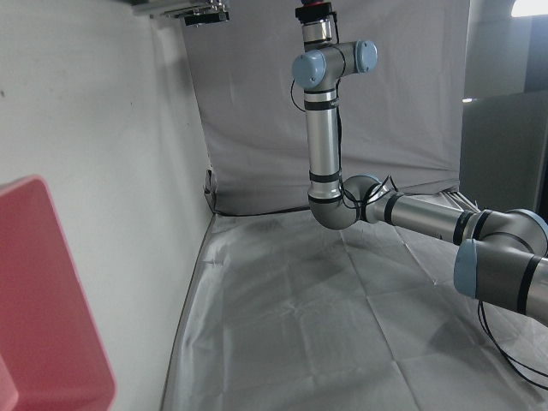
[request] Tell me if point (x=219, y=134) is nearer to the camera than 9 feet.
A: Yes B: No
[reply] A
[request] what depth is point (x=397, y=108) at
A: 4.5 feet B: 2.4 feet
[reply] A
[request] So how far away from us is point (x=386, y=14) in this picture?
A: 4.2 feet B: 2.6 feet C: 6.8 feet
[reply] A
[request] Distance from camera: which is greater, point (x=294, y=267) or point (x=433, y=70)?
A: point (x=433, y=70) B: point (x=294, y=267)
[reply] A
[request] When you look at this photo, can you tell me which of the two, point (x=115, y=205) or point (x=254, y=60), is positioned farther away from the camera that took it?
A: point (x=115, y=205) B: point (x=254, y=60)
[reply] B
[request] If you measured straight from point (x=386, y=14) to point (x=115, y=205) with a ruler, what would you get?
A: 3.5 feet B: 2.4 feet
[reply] A
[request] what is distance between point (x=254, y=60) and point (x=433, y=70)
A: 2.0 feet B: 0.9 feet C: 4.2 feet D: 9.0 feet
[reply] A
